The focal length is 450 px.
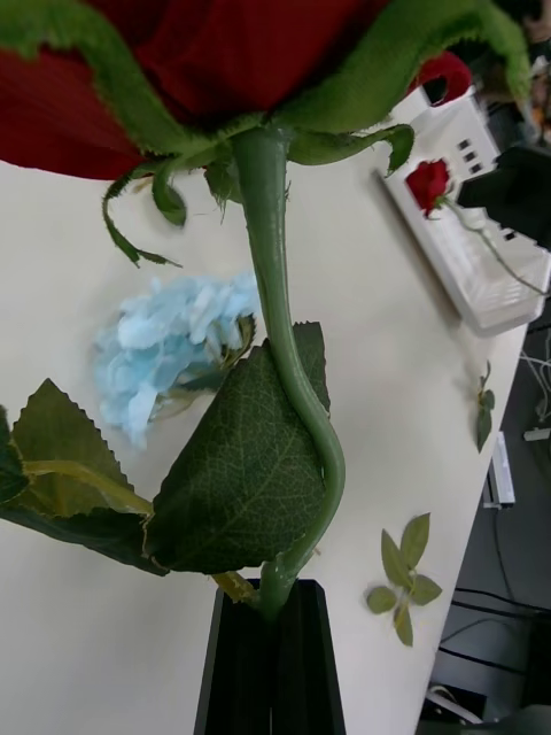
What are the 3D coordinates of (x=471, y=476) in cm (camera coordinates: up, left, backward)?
(-16.5, -30.2, -68.3)

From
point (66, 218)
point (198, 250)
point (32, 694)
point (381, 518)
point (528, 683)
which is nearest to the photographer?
point (32, 694)

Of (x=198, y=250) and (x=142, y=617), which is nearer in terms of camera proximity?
(x=142, y=617)

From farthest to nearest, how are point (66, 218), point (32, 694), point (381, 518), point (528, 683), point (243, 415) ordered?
point (528, 683)
point (381, 518)
point (66, 218)
point (32, 694)
point (243, 415)

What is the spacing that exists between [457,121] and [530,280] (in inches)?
12.79

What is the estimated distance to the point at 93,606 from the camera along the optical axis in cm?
29.7

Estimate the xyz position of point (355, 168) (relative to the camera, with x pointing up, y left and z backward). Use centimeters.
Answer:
(30.7, -12.6, -68.9)

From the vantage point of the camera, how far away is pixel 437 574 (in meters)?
0.564

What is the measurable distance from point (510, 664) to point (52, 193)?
258.3 cm

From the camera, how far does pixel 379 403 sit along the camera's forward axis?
56.9 centimetres

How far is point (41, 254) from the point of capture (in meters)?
0.336

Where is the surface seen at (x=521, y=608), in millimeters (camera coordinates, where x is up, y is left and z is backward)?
(-1209, -1249, -2236)

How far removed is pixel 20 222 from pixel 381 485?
0.448 meters

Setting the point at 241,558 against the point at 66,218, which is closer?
the point at 241,558

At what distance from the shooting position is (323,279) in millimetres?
559

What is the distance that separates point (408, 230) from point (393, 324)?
0.679ft

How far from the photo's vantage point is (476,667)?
1877mm

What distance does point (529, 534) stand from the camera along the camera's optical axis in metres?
2.500

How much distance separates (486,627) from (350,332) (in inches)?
80.95

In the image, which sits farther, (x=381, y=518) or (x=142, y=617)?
(x=381, y=518)

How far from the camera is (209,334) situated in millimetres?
324

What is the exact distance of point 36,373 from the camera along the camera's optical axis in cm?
31.2
